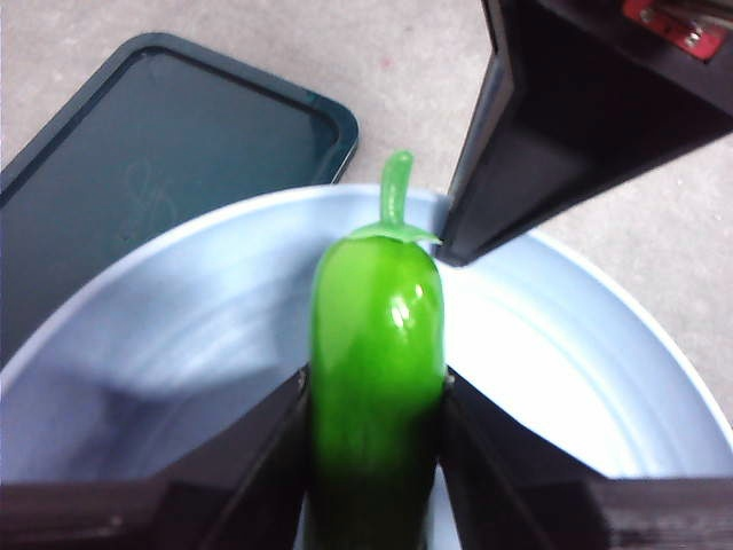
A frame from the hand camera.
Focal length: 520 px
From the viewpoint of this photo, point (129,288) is 15.6cm away.
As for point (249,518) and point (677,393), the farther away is point (677,393).
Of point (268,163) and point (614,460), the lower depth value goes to point (614,460).
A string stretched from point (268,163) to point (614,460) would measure 23.3cm.
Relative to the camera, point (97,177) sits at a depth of 29.6cm.
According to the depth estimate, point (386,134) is 32.7cm from the camera.
